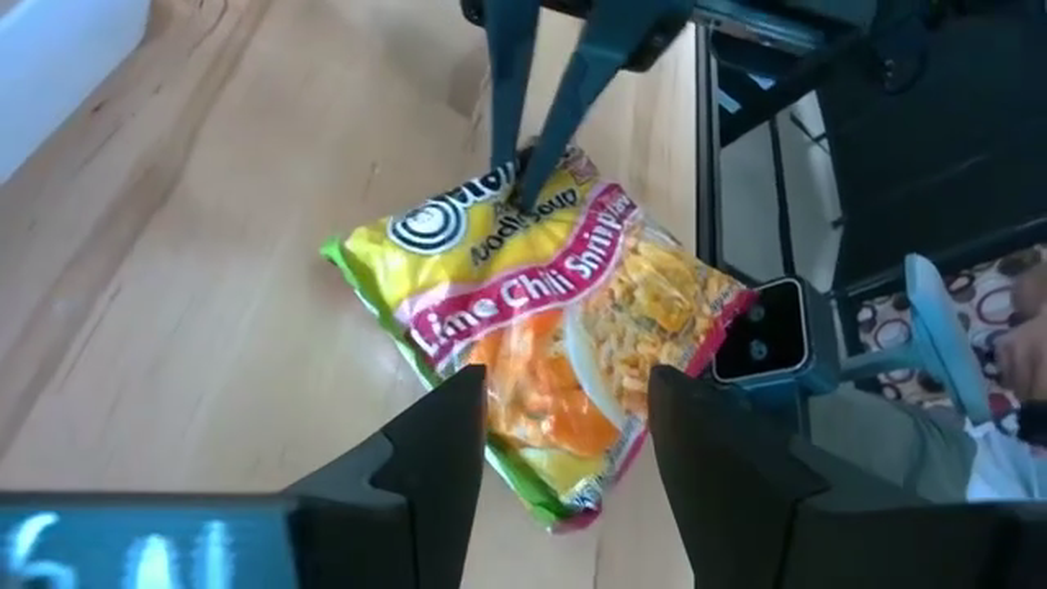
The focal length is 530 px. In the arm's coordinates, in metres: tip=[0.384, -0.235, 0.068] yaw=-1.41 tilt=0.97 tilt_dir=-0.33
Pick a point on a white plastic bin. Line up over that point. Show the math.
White plastic bin: pixel (67, 38)
Spot straight below the gripper: (425, 448)
Offset right in the picture ≈ -0.110 m
Offset up in the picture ≈ 0.076 m
Picture right, in the arm's axes = (cos(yaw), sin(yaw)) = (cos(-1.41), sin(-1.41)) = (0.160, -0.987)
Picture up, in the arm's axes = (-sin(yaw), cos(yaw)) = (0.987, 0.160)
Move = offset right · picture right + offset up · picture up = -0.110 · (0.160, -0.987) + 0.076 · (0.987, 0.160) = (0.057, 0.121) m
New position = tip + move = (0.384, -0.235) + (0.057, 0.121) = (0.441, -0.114) m
Distance to move = √(0.057² + 0.121²) = 0.134 m
Already lined up (within 0.02 m)? 0.134 ≥ 0.02, so no
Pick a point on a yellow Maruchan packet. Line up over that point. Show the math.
Yellow Maruchan packet: pixel (553, 293)
Spot straight below the gripper: (425, 448)
Offset right in the picture ≈ 0.019 m
Offset up in the picture ≈ 0.042 m
Picture right, in the arm's axes = (cos(yaw), sin(yaw)) = (cos(-1.41), sin(-1.41)) = (0.160, -0.987)
Picture up, in the arm's axes = (-sin(yaw), cos(yaw)) = (0.987, 0.160)
Move = offset right · picture right + offset up · picture up = 0.019 · (0.160, -0.987) + 0.042 · (0.987, 0.160) = (0.044, -0.012) m
New position = tip + move = (0.384, -0.235) + (0.044, -0.012) = (0.428, -0.247) m
Distance to move = √(0.044² + (-0.012)²) = 0.046 m
Already lined up (within 0.02 m)? 0.046 ≥ 0.02, so no
